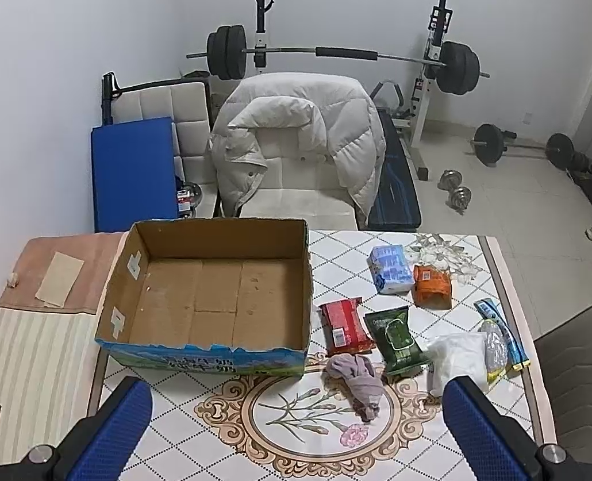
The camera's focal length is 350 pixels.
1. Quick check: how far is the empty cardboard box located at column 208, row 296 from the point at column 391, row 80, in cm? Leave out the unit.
202.7
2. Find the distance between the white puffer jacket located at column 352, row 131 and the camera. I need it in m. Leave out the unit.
1.098
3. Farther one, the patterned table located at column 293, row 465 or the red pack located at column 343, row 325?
red pack
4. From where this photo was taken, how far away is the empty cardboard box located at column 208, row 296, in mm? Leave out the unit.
636
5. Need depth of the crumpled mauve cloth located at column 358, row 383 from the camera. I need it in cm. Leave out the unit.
49.8
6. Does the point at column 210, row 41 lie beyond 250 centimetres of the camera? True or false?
False
